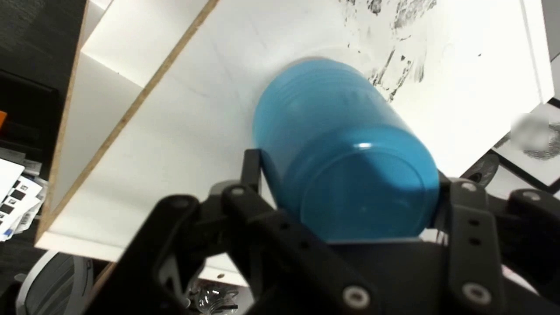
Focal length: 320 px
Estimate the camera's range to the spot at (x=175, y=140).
Somewhere near 7.1 inches.
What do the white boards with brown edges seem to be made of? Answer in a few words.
Particleboard with a white coating
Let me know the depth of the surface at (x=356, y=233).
5.3 inches.
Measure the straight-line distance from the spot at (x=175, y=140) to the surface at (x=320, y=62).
3.6 inches
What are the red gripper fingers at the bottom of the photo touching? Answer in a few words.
The gripper fingers are black, not red.
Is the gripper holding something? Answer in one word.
Yes
